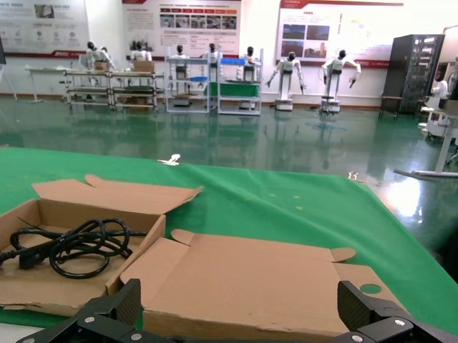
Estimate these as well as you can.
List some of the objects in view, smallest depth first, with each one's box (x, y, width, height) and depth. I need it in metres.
brown cardboard box: [121, 230, 275, 112]; 0.356 m
black power cable: [0, 219, 147, 60]; 0.398 m
brown cardboard box: [0, 175, 201, 141]; 0.507 m
black server cabinet: [384, 34, 60, 79]; 5.173 m
white humanoid robot: [201, 43, 22, 39]; 5.414 m
white humanoid robot: [320, 50, 41, 65]; 5.449 m
white humanoid robot: [236, 46, 24, 64]; 5.512 m
brown cardboard box: [94, 62, 14, 9]; 5.574 m
brown cardboard box: [133, 61, 22, 12]; 5.596 m
white humanoid robot: [266, 52, 40, 59]; 5.603 m
wall poster board: [276, 0, 128, 69]; 5.660 m
wall poster board: [0, 0, 89, 59]; 5.684 m
white humanoid robot: [170, 45, 20, 61]; 5.723 m
white humanoid robot: [130, 42, 22, 28]; 5.733 m
white metal rack: [109, 71, 51, 38]; 5.765 m
wall poster board: [122, 0, 119, 59]; 5.835 m
white metal rack: [63, 69, 49, 40]; 5.936 m

